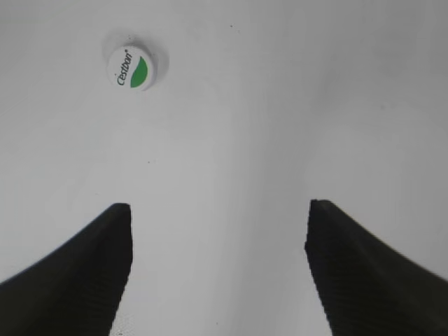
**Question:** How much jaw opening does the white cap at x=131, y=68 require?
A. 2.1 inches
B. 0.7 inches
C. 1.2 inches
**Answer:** C.

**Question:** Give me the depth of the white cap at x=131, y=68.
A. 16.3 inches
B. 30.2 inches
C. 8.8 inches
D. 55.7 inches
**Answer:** C.

